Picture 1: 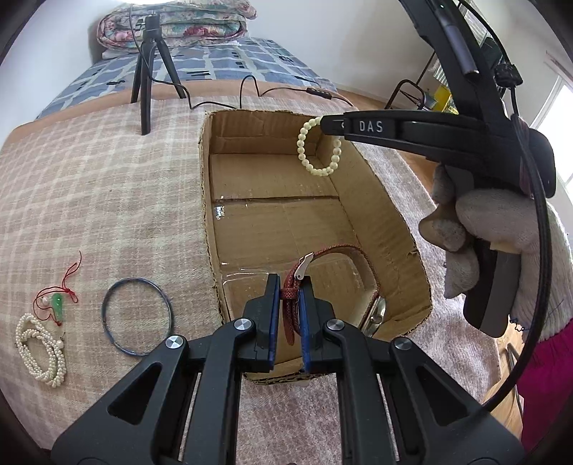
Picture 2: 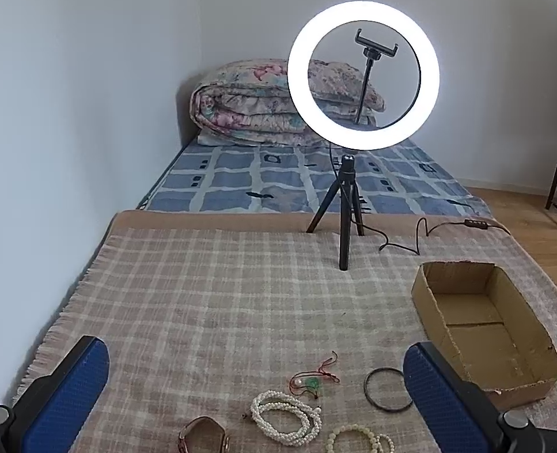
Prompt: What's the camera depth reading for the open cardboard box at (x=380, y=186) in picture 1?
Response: 21.8 centimetres

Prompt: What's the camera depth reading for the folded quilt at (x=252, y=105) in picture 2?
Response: 127.8 centimetres

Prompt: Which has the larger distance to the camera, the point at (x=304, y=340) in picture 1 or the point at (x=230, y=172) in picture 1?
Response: the point at (x=230, y=172) in picture 1

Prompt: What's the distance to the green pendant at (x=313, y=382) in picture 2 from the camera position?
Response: 41.7 centimetres

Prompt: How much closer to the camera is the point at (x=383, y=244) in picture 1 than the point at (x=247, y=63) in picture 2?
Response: 111.0 centimetres

